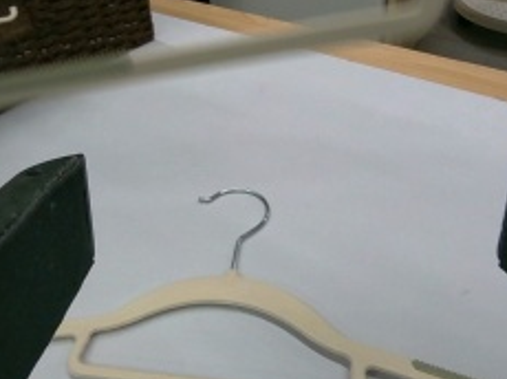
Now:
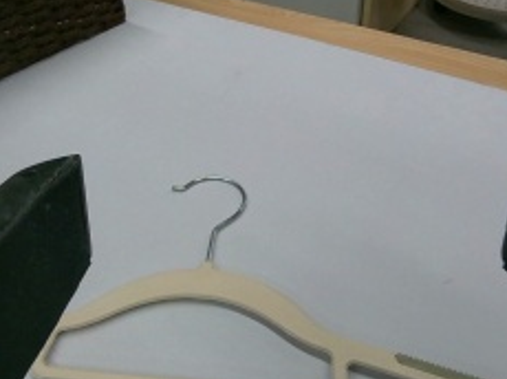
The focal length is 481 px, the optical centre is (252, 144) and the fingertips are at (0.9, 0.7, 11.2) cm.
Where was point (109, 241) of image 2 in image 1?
[138, 249]
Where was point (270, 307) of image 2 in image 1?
[291, 313]
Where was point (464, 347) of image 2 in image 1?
[479, 355]
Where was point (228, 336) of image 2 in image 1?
[251, 340]
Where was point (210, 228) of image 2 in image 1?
[235, 238]
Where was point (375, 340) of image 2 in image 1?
[393, 347]
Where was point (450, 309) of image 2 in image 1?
[466, 319]
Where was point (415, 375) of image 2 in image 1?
out of view
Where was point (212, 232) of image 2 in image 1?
[237, 241]
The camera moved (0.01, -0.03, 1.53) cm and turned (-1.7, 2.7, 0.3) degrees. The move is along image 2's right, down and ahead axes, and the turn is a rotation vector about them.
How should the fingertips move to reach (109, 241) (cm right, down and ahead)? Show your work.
In image 1: (138, 249)
Lens distortion: small
With the camera's turn undone = (138, 249) rotated by (1.7, -2.7, -0.3) degrees = (115, 236)
Parallax in x = 115 − 109 = 6 px, too small to triangulate
Depth by eye ≈ 29.8 cm
Right of the camera = (x − centre x) × depth ÷ focal length = (109 − 252) × 29.8 ÷ 481 = -8.9 cm
Down from the camera = (y − centre y) × depth ÷ focal length = (241 − 144) × 29.8 ÷ 481 = 6.0 cm
Offset = (right, down, depth) − fingertips = (-8.9, 6.0, 29.8) − (0.9, 0.7, 11.2) = (-9.8, 5.3, 18.6) cm
If I closed now, would that point be between the fingertips? no
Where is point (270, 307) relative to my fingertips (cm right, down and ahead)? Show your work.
In image 1: (291, 313)
Lens distortion: small
With the camera's turn undone = (291, 313) rotated by (1.7, -2.7, -0.3) degrees = (269, 297)
Parallax in y = 297 − 307 = -10 px
Pixels from centre = 297 − 144 = 153 px
Depth = (focal length × move down − pixels from centre × move ahead) ÷ parallax = (481 × (-0.03) − 153 × 1.53) ÷ (-10) = (-14.43 − 234.09) ÷ (-10) = -248.52 ÷ (-10) = 24.9 cm
Right of the camera = (x − centre x) × depth ÷ focal length = (270 − 252) × 24.9 ÷ 481 = 0.9 cm
Down from the camera = (y − centre y) × depth ÷ focal length = (307 − 144) × 24.9 ÷ 481 = 8.4 cm
Offset = (right, down, depth) − fingertips = (0.9, 8.4, 24.9) − (0.9, 0.7, 11.2) = (0.0, 7.7, 13.7) cm
If I closed now, would that point be between the fingertips? no
